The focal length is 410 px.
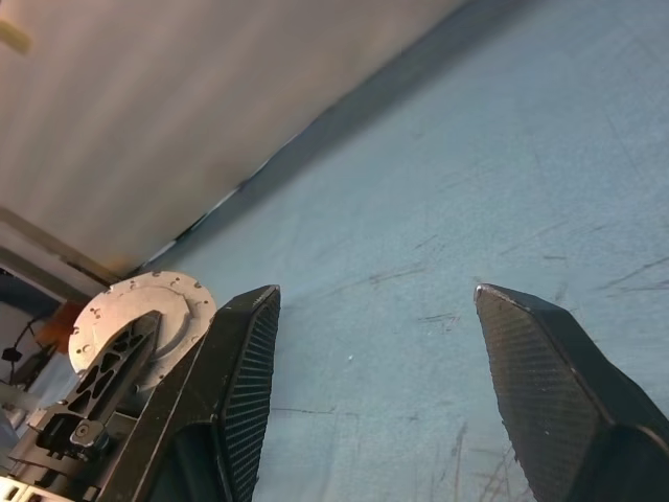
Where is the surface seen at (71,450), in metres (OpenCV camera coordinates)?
(-0.111, 0.086, 0.176)

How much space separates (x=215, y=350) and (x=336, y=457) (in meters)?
0.164

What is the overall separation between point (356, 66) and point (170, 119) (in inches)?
11.89

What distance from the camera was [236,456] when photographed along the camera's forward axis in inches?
2.69

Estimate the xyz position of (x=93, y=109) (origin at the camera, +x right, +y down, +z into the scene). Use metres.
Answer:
(-0.372, -0.226, 0.643)

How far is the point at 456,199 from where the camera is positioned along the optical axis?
268 millimetres

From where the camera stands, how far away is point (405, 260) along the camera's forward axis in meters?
0.268

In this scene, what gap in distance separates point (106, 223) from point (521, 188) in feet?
2.688

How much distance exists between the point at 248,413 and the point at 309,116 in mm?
586

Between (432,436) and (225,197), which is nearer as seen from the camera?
(432,436)

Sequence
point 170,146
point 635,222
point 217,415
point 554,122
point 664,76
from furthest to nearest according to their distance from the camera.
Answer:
point 170,146
point 554,122
point 664,76
point 635,222
point 217,415

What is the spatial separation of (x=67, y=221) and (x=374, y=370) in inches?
32.95

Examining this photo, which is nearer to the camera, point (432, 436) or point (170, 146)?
point (432, 436)

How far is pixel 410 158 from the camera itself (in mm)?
347

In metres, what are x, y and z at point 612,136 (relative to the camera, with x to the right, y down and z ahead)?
(0.146, -0.060, 0.209)

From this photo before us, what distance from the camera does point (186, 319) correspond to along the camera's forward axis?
0.229 meters

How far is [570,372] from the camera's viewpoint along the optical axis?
0.067 metres

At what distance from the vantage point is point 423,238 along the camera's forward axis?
26.7cm

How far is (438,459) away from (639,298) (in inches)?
3.96

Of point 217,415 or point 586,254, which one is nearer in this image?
point 217,415

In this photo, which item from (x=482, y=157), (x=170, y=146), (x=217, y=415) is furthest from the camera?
(x=170, y=146)

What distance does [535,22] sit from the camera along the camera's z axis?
33.5cm

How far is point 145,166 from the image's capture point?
719 millimetres
